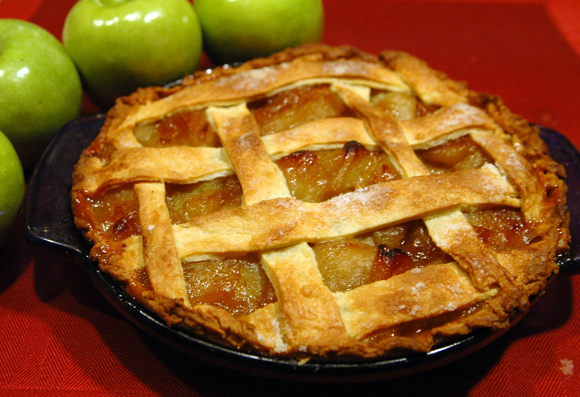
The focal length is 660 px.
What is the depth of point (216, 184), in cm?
34.3
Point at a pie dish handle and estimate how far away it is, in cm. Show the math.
Pixel: (58, 188)
Edge pixels: (44, 247), (74, 120)
Apparent span = √((74 − 44)² + (247 − 120)²) = 130 px
True span ≈ 6.7 cm
Depth = focal length × true span ÷ apparent span = 660 × 6.7 ÷ 130 = 34.0 cm
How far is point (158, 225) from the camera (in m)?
0.313
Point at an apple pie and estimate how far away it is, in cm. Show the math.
Pixel: (322, 204)
Edge pixels: (75, 191), (565, 215)
Apparent span = √((565 − 75)² + (215 − 191)²) = 491 px
True span ≈ 24.3 cm
Depth = focal length × true span ÷ apparent span = 660 × 24.3 ÷ 491 = 32.7 cm
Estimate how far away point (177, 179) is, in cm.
33.4
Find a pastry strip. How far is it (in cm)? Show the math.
Pixel: (266, 84)
Edge pixels: (120, 126), (391, 71)
Apparent span = √((391 − 120)² + (126 − 71)²) = 277 px
True span ≈ 16.1 cm
Depth = focal length × true span ÷ apparent span = 660 × 16.1 ÷ 277 = 38.4 cm
